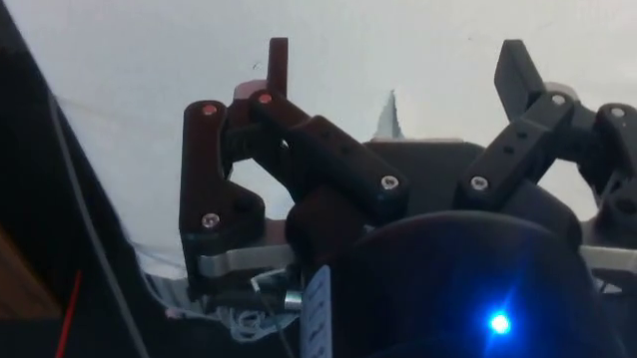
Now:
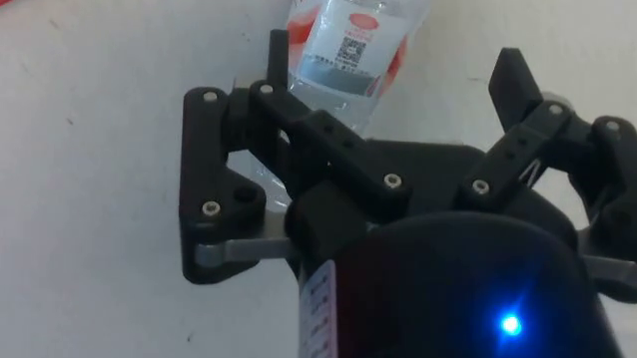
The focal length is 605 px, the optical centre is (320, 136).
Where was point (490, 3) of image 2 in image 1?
out of view
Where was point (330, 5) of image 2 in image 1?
out of view
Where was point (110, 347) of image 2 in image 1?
[190, 53]
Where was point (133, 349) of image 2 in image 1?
[207, 61]
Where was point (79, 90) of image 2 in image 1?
out of view
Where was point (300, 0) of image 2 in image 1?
out of view
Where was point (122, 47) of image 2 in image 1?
out of view
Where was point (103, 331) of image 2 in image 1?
[194, 35]
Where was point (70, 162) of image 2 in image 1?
out of view
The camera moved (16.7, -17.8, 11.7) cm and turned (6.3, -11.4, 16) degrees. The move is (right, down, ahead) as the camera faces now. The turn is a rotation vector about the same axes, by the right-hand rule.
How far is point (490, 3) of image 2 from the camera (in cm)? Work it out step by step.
In image 1: out of view, so can't triangulate
Depth by eye ≈ 34.8 cm
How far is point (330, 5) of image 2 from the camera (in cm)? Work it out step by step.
In image 1: out of view, so can't triangulate
Depth by eye ≈ 27.8 cm
